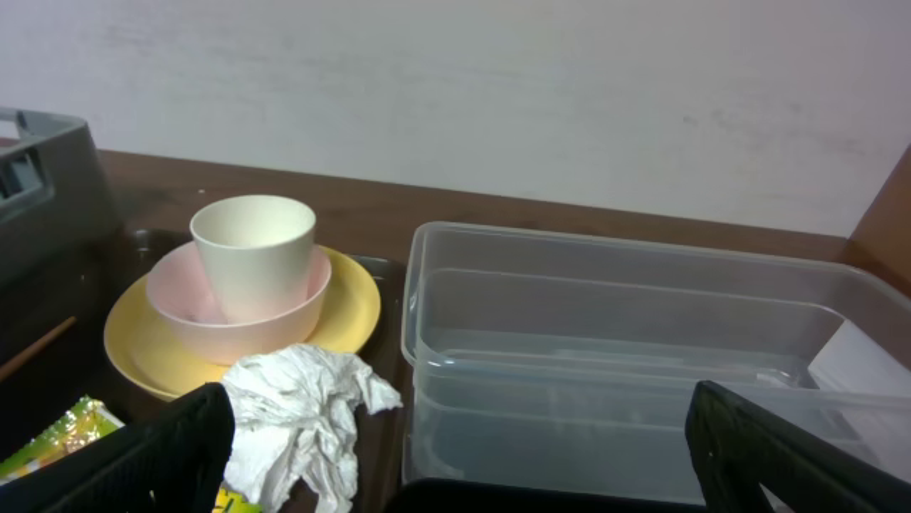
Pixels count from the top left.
Input: Hey, is the white cup within 12 cm of your fingertips right now? Return a boolean.
Output: false
Input: How far is the tissue laterally from where the fingertips are, in centimetres? Roughly is fine.
Output: 8 cm to the left
Input: how far is the tissue in front of gripper along the direction its pointing
(Unit: centimetres) Roughly is fine.
Output: 13 cm
